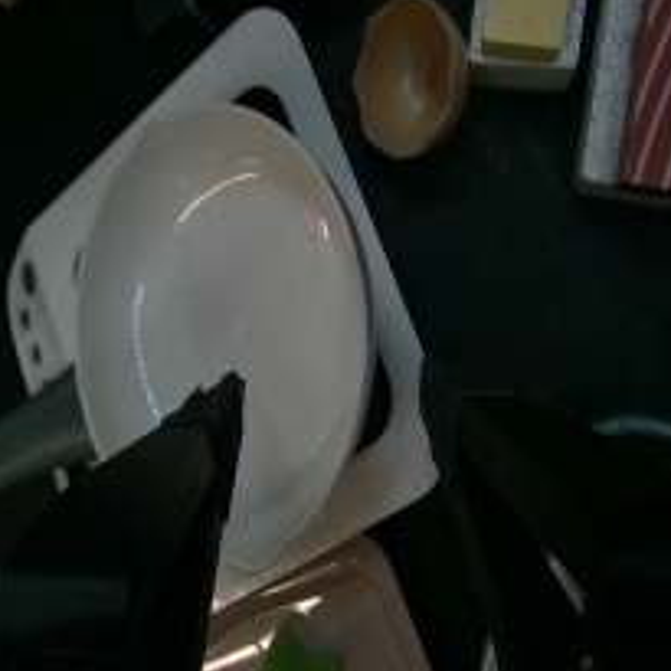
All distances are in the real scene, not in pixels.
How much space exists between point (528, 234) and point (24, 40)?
28.2 cm

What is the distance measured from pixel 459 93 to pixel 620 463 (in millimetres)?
131

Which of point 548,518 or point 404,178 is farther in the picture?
point 404,178

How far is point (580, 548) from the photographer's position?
3.05 inches

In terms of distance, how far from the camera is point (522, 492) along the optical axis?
0.094 metres

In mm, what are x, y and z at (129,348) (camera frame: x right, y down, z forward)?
(-84, 4, 205)

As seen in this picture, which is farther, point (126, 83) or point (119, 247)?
point (126, 83)

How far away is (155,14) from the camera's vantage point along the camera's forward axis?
8.30 inches

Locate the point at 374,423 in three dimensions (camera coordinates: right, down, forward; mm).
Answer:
(15, 26, 201)

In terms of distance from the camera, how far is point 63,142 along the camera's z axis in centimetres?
27.2

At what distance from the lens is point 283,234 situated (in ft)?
0.621

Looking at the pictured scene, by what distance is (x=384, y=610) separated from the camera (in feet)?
0.716

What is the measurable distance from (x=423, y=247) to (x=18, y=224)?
0.229 meters

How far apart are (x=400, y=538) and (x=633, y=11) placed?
0.549ft

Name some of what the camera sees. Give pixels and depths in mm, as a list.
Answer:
- pan (230,322): 198 mm

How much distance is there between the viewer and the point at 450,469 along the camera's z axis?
0.422ft

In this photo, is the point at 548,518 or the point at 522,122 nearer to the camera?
the point at 548,518

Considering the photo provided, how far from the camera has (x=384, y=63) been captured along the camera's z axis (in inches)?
7.89
